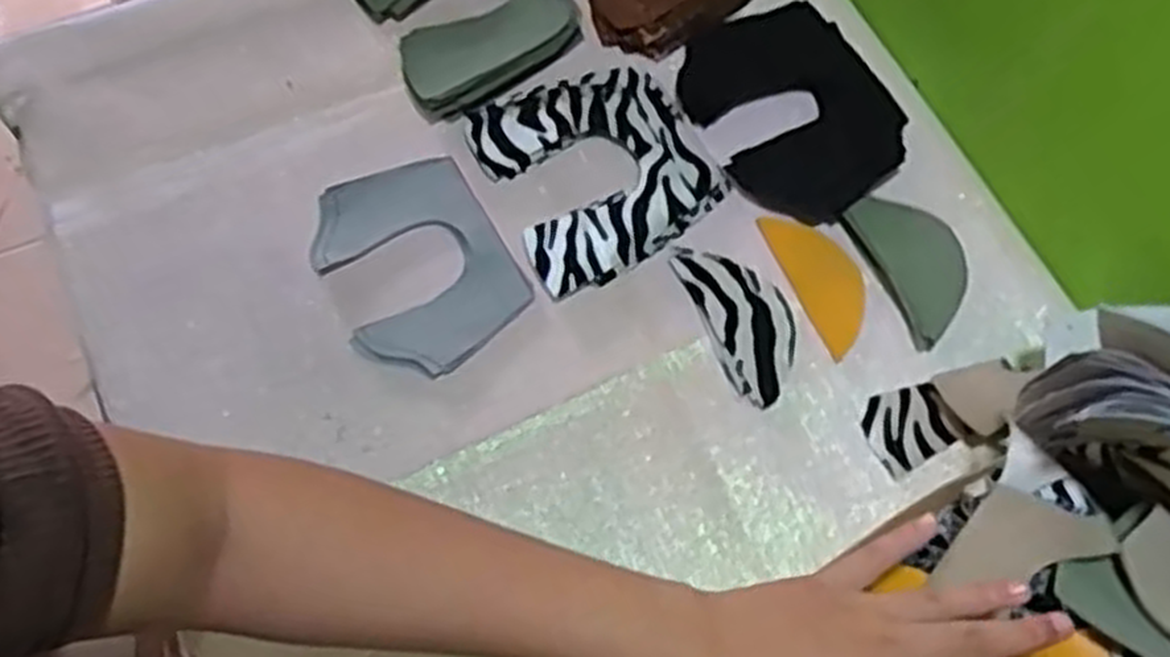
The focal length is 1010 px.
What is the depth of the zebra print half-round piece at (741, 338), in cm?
65.9
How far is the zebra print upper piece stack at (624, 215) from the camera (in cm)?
70.0
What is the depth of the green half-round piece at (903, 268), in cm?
67.3
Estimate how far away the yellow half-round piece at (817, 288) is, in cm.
68.2
